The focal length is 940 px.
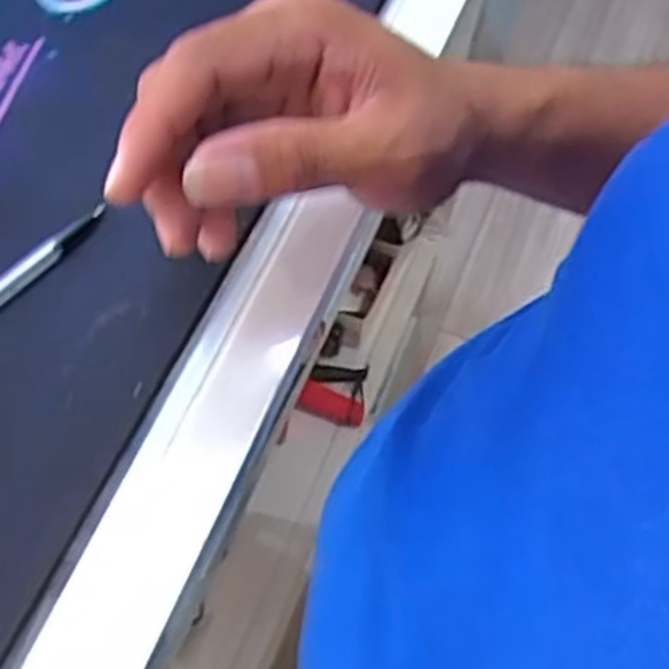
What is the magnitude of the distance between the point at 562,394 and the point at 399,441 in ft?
0.381

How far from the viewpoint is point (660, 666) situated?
7.71 inches

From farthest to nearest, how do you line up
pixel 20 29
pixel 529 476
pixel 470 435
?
1. pixel 20 29
2. pixel 470 435
3. pixel 529 476

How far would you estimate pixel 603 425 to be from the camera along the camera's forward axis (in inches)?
9.40

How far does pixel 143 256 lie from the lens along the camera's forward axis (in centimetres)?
38.4

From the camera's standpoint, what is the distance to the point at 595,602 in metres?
0.220

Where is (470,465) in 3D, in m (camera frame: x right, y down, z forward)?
(0.041, 0.040, 0.306)

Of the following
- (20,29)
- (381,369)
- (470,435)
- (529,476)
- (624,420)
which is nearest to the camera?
(624,420)

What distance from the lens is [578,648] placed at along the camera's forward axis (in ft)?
0.728

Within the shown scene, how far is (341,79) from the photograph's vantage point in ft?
0.957

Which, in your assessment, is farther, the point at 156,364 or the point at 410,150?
the point at 156,364

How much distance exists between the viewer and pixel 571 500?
242 mm

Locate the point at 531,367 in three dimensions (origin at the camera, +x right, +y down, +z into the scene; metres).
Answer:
(0.057, 0.009, 0.286)

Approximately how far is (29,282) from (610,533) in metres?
0.244

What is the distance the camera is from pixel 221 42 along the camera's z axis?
0.279 m

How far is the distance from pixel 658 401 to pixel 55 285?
0.240 meters

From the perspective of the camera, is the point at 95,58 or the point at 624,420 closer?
the point at 624,420

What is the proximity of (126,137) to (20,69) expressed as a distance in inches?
7.21

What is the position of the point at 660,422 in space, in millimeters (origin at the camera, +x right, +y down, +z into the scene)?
(71, 18, 221)

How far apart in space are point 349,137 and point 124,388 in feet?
0.471

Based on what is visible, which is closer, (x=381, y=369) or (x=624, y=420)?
(x=624, y=420)

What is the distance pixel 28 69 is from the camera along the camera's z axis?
416 mm

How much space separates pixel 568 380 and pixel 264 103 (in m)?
0.126
